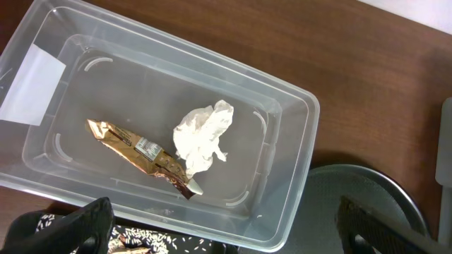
Compared with the fingertips, the gold-brown wrapper at (142, 152) sits off to the side by 109mm to the left.
Ignoring sideways offset, the gold-brown wrapper at (142, 152) is ahead of the fingertips along the gripper's pointing direction by 181mm.
